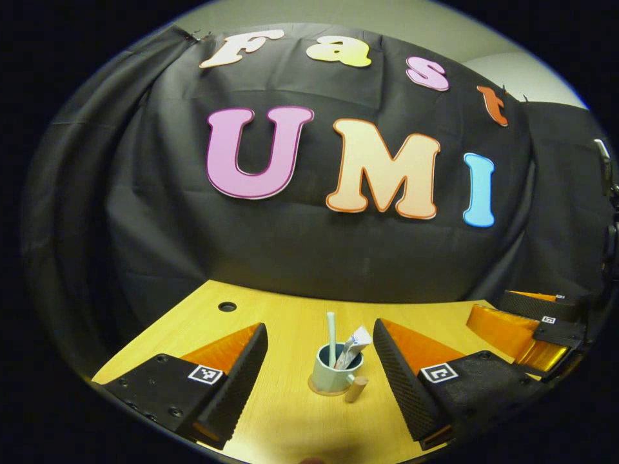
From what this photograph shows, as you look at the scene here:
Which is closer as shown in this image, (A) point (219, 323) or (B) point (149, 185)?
(A) point (219, 323)

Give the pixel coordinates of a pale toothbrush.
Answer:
(331, 332)

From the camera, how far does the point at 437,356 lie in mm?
75

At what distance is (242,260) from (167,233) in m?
0.285

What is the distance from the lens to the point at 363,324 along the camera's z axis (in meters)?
0.523

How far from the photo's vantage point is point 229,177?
0.535 meters

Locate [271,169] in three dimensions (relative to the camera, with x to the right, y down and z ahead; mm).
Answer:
(-105, -191, 528)

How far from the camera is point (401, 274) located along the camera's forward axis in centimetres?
61.1

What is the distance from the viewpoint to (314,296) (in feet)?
2.138

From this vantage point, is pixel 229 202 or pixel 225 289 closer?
pixel 229 202

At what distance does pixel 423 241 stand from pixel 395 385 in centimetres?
59.4

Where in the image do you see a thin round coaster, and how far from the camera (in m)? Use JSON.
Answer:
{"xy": [316, 390], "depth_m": 0.281}

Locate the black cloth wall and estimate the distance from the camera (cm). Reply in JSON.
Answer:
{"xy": [296, 251], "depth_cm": 60.5}

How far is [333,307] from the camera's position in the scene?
610mm

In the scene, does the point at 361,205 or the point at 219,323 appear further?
the point at 361,205

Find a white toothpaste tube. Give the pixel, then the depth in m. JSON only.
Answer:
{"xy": [356, 345], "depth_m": 0.255}

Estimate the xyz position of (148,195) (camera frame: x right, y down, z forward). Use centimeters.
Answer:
(-54.0, -14.0, 52.3)

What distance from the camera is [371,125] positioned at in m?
0.490

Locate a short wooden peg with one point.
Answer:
(356,388)

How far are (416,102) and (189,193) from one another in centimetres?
76.9

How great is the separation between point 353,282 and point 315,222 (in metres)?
0.252

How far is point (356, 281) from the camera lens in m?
0.629

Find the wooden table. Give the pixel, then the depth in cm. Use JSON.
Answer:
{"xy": [290, 322], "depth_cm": 51.0}
